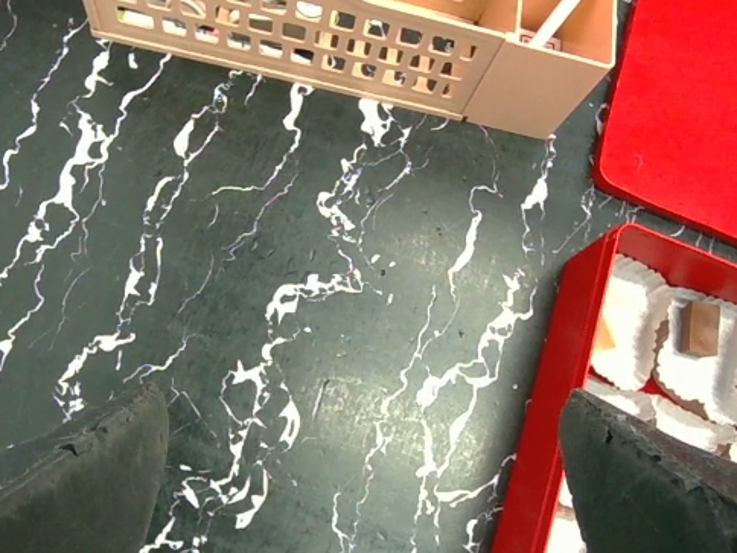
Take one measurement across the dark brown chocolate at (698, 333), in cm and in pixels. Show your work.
Actual size ~ 3.7 cm
Endpoints: (698, 300), (698, 355)
Size in pixels = 355 - 300 = 55 px
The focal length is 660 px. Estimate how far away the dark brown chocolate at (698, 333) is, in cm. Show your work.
Depth = focal length * actual size / size in pixels = 660 * 3.7 / 55 = 44.4 cm
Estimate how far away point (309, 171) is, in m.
0.43
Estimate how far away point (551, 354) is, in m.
0.42
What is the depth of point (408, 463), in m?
0.40
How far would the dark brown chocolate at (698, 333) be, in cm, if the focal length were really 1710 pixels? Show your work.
Depth = focal length * actual size / size in pixels = 1710 * 3.7 / 55 = 115.0 cm
